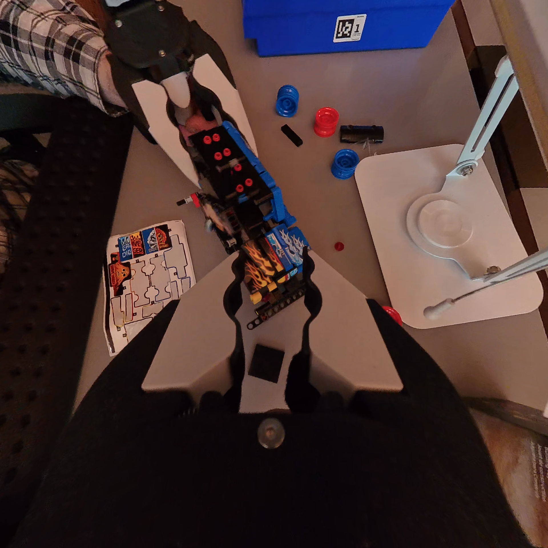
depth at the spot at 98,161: 11.7 in
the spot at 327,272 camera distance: 4.3 in
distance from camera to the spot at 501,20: 6.1 in
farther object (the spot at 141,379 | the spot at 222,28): the spot at 222,28
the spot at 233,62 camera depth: 14.3 in
